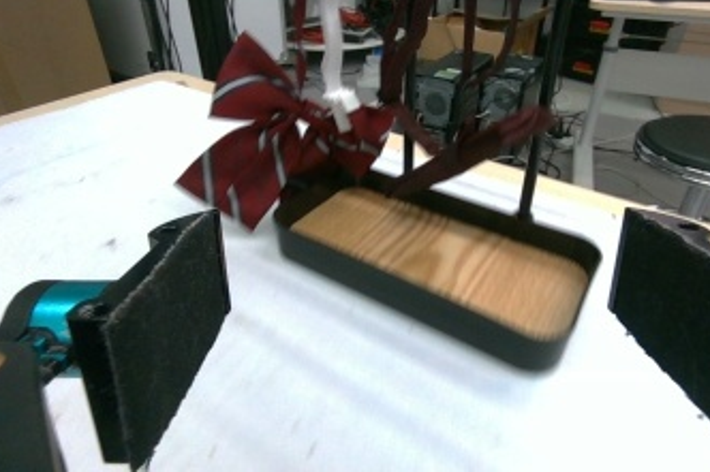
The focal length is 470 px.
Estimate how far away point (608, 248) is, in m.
0.330
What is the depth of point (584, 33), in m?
2.402
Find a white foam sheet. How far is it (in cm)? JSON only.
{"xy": [336, 389], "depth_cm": 23.7}
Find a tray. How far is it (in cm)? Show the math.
Location: (484, 274)
Edge pixels: (285, 199), (578, 313)
Apparent span = sqrt((578 - 285)^2 + (313 - 199)^2) = 314 px
Real span ≈ 20.4 cm
Depth = focal length * real span / apparent span = 470 * 20.4 / 314 = 30.5 cm
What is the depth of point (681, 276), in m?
0.081
